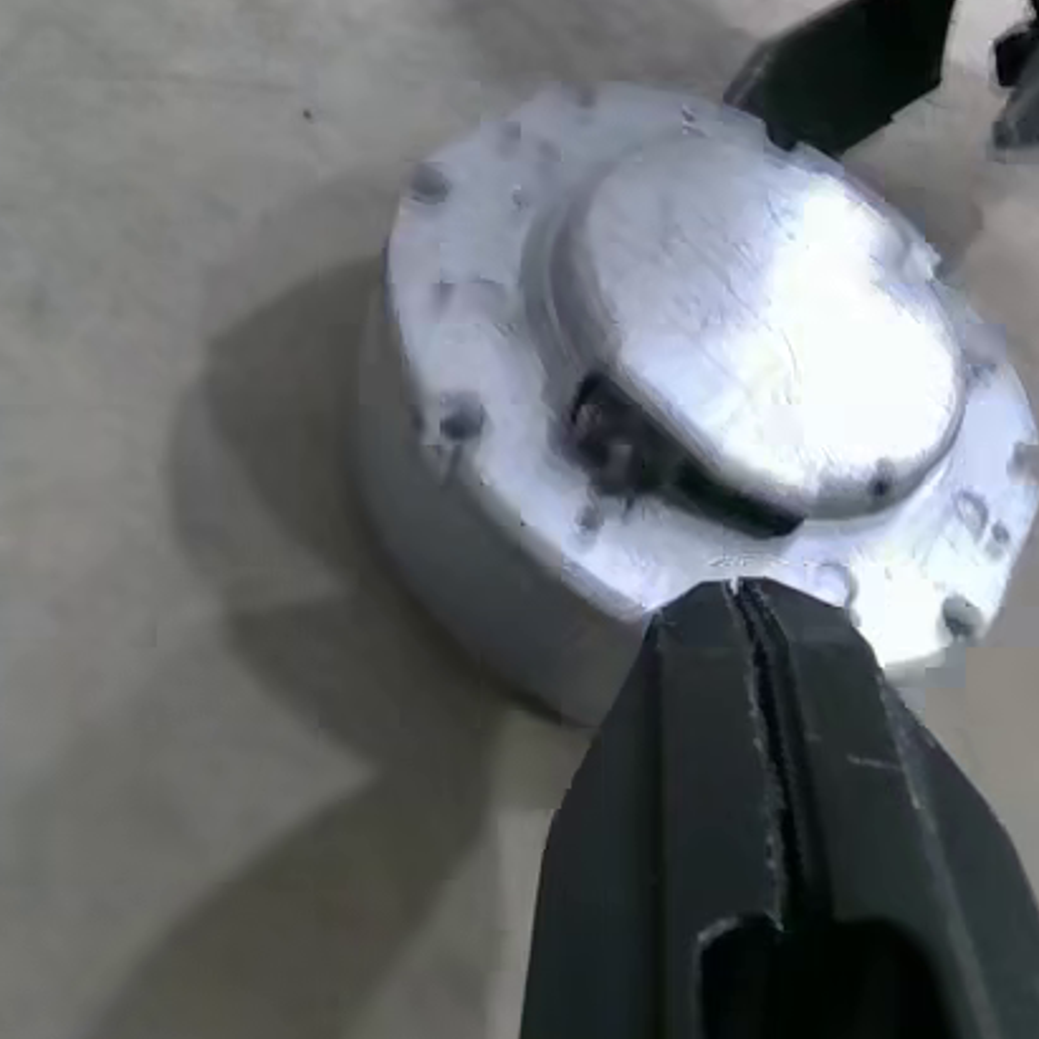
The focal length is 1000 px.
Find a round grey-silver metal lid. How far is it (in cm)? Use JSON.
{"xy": [734, 286], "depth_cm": 12.1}
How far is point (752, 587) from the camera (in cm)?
9.5
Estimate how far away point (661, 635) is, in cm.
8.6
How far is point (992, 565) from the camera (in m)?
0.126
